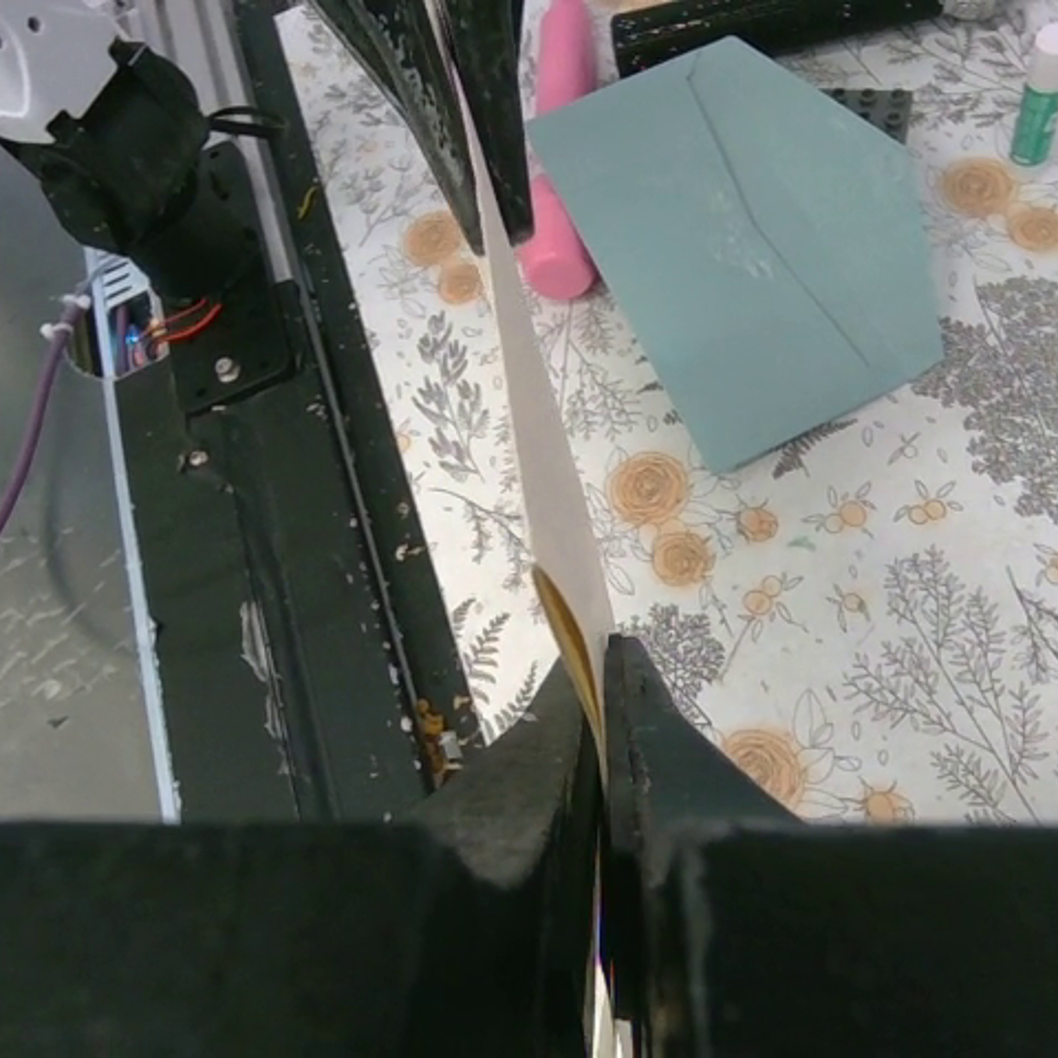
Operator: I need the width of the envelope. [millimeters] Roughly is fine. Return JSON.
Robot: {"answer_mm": 166}
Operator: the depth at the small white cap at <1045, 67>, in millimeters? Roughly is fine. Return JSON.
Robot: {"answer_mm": 430}
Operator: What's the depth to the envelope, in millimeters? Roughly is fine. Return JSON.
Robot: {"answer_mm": 492}
